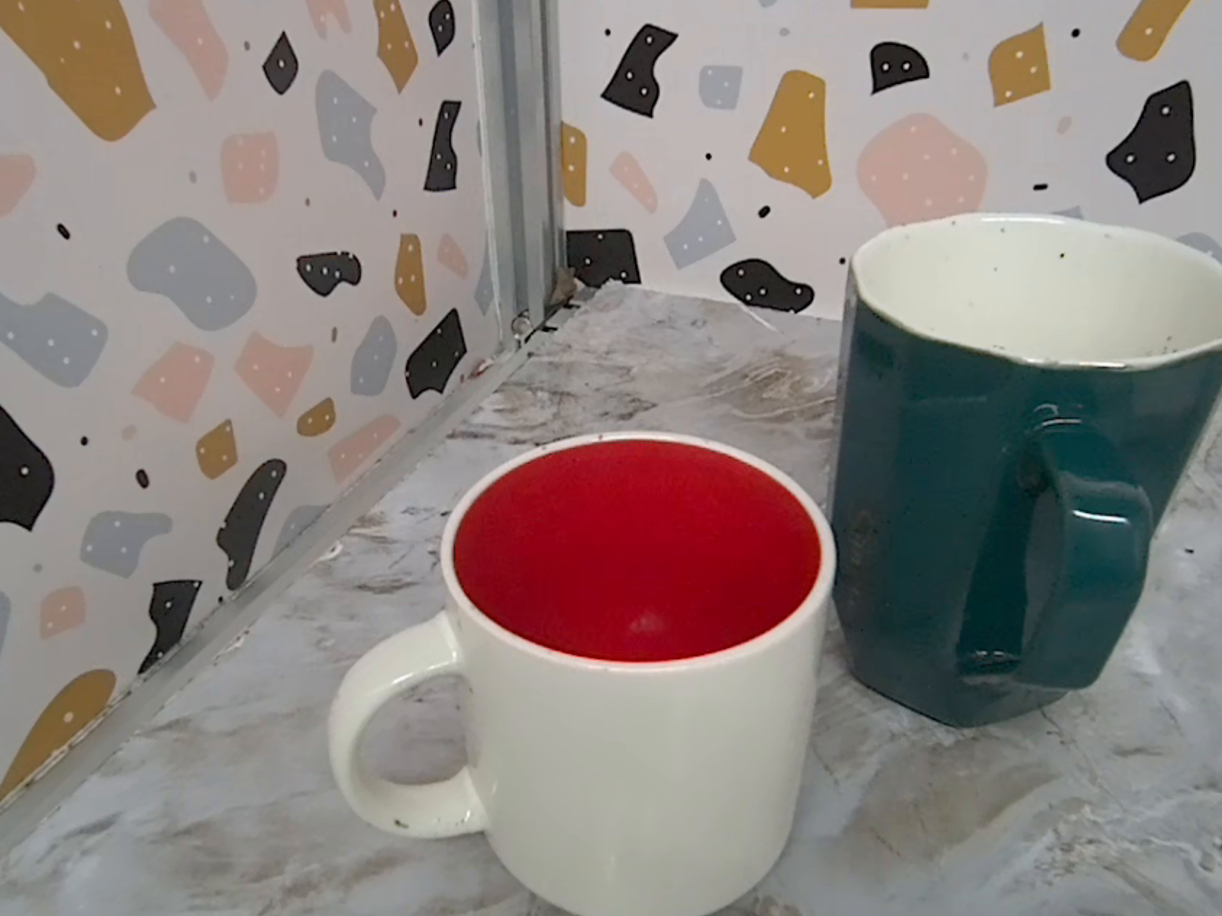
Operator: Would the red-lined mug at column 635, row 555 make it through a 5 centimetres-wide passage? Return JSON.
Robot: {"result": false}
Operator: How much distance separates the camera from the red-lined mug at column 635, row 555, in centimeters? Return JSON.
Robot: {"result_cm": 25.2}
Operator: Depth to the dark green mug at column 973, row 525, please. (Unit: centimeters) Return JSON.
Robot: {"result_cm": 22.1}
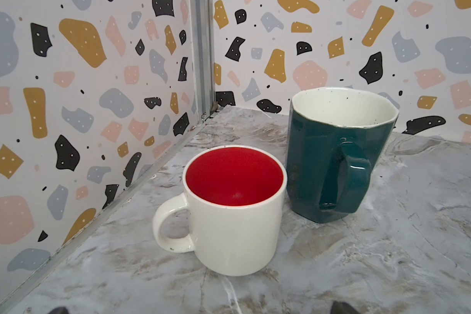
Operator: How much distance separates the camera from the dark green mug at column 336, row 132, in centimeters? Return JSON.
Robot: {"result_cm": 19.9}
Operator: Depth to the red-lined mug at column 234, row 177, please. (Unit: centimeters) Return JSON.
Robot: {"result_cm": 25.2}
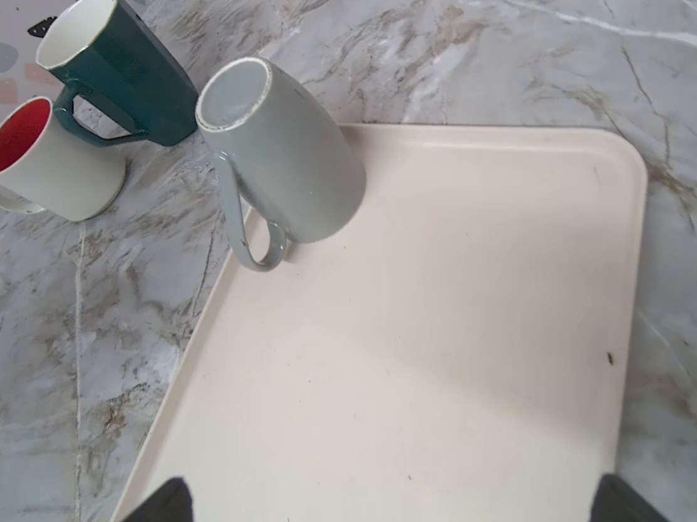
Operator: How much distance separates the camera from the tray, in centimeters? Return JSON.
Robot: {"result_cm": 24.1}
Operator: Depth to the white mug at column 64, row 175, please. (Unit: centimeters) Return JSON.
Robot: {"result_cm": 38.0}
